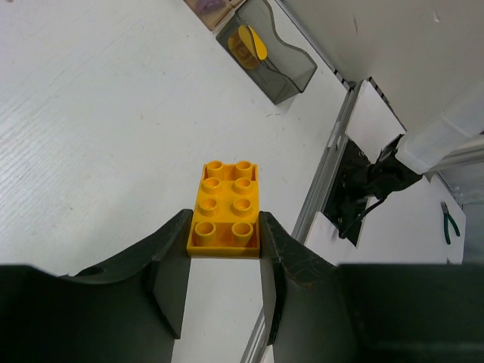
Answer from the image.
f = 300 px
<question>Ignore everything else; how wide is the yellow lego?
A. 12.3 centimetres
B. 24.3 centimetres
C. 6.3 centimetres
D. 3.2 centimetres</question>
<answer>D</answer>
